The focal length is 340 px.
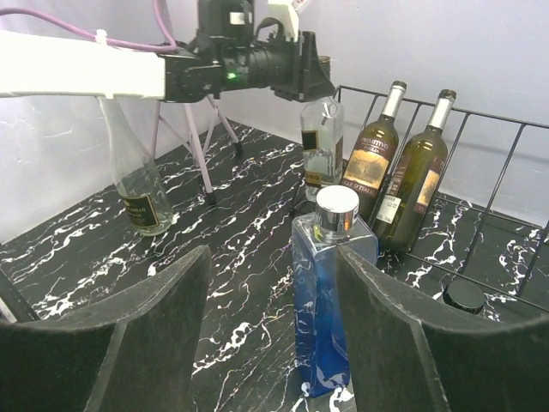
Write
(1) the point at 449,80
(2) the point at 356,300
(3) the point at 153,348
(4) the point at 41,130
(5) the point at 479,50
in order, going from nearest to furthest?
(3) the point at 153,348, (2) the point at 356,300, (5) the point at 479,50, (1) the point at 449,80, (4) the point at 41,130

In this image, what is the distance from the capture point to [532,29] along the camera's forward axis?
526 mm

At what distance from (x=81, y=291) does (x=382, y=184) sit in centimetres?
57.7

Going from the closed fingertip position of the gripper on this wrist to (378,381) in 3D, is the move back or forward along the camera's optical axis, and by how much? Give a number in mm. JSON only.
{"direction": "back", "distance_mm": 61}

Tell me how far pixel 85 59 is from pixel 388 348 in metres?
0.411

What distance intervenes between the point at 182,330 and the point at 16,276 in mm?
701

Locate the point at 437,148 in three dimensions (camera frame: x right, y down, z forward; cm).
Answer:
(28.0, -10.6, 57.8)

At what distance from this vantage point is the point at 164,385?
89 mm

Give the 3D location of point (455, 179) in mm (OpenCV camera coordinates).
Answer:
(392, -64, 724)

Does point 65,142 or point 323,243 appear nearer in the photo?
point 323,243

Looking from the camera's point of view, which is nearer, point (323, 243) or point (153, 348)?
point (153, 348)

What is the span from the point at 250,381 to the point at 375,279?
0.425 metres

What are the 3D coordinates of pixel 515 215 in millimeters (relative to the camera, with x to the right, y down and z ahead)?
(490, 11, 679)

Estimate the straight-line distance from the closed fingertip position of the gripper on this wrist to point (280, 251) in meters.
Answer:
0.496

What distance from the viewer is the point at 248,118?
40.72 inches

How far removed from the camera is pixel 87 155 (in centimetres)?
82.2

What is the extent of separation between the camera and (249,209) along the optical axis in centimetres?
74.1

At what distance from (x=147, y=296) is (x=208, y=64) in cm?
40.3

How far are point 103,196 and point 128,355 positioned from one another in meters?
0.831

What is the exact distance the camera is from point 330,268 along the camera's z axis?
282 millimetres

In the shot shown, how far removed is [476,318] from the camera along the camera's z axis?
7.6 centimetres

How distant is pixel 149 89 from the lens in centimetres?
40.5

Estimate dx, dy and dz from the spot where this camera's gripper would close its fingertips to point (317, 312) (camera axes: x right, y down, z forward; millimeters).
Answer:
(42, 76, 165)

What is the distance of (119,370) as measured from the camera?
63mm

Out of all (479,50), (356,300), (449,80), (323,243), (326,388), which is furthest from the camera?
(449,80)

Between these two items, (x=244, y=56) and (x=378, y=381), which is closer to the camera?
(x=378, y=381)

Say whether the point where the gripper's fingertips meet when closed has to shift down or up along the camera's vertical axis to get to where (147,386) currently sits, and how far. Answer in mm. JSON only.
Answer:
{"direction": "down", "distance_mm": 21}
